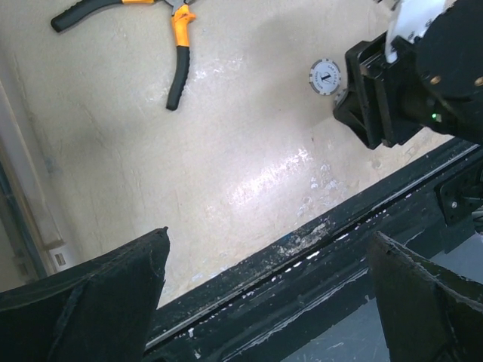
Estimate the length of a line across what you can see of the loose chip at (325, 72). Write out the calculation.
True span: about 4.0 cm
Opposite edges: (325, 59), (325, 95)
Span in pixels = 95 - 59 = 36 px
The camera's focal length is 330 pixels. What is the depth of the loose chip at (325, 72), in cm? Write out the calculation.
Distance from the camera = focal length * true span / span in pixels = 330 * 4.0 / 36 = 36.7 cm
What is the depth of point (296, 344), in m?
0.418
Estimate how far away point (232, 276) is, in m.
0.376
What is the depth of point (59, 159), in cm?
28.9
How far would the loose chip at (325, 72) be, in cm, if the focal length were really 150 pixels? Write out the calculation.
Distance from the camera = focal length * true span / span in pixels = 150 * 4.0 / 36 = 16.7 cm
